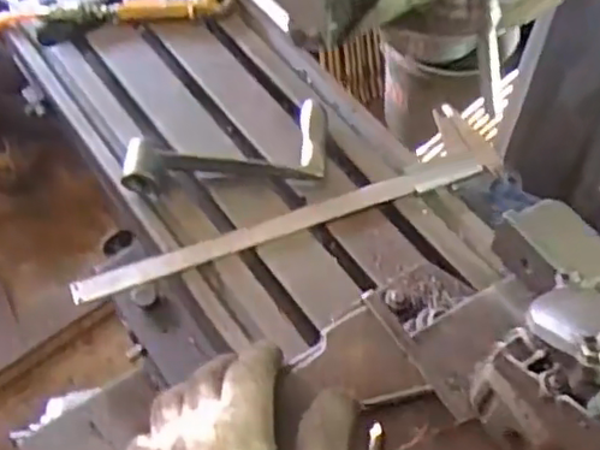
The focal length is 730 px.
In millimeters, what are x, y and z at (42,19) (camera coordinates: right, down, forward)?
(-275, -219, 776)

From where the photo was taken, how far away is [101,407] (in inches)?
29.24

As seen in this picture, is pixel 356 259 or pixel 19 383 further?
pixel 19 383

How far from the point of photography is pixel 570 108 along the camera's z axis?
2.281 feet

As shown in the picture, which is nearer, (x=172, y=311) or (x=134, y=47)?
(x=172, y=311)

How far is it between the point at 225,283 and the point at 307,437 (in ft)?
0.842

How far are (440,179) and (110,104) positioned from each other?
0.328 metres

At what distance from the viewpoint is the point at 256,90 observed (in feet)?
2.360

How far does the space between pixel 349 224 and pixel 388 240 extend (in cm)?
3.7

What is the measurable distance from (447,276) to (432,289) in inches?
0.74

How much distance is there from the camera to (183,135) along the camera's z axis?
695mm

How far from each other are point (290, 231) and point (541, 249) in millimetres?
239

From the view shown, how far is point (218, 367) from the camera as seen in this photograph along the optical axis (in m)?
0.405

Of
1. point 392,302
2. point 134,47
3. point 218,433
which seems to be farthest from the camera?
point 134,47

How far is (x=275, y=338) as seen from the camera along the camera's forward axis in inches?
22.67

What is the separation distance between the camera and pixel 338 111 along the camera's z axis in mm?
704

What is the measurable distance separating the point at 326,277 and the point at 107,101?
290 millimetres

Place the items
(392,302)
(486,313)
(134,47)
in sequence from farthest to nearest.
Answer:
(134,47)
(392,302)
(486,313)

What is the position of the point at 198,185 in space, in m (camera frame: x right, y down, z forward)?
(-0.091, -0.035, 0.656)

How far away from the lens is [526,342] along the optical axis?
344 millimetres

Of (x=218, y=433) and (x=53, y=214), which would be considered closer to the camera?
(x=218, y=433)

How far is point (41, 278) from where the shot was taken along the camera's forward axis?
4.978 feet

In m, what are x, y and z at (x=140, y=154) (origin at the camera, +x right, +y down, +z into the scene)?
(-0.139, -0.061, 0.633)
